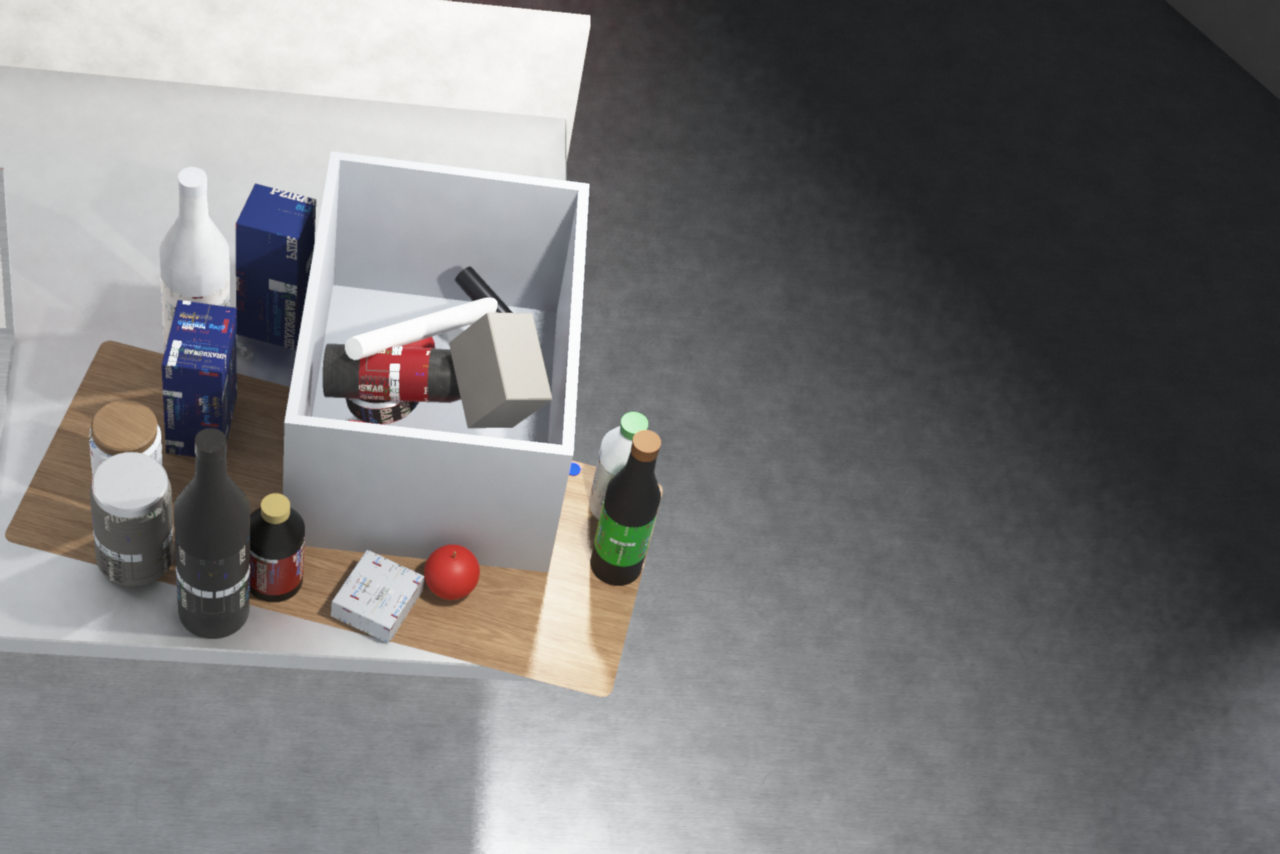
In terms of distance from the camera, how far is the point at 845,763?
3046mm

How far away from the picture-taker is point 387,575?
2.250 m

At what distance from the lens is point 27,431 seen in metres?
2.333

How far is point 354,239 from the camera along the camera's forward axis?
2.467m

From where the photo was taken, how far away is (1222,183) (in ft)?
13.018

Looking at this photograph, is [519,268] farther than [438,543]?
Yes

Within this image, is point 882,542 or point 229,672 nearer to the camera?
point 229,672

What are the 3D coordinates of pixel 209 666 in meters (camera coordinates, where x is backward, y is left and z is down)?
(-2.985, 0.625, 0.348)

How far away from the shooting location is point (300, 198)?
2352 mm

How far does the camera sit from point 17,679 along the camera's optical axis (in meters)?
2.926

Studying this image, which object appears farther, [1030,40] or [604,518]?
[1030,40]

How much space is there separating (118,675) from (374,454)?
0.981 meters

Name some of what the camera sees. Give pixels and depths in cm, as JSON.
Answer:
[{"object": "bottle", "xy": [276, 550], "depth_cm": 216.7}]

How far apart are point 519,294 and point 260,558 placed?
53.2 centimetres

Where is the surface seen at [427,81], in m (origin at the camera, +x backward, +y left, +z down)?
(-2.722, 0.281, -0.458)

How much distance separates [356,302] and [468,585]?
0.453m

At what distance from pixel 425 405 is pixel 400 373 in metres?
0.195

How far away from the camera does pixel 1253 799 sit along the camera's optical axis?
10.221 ft
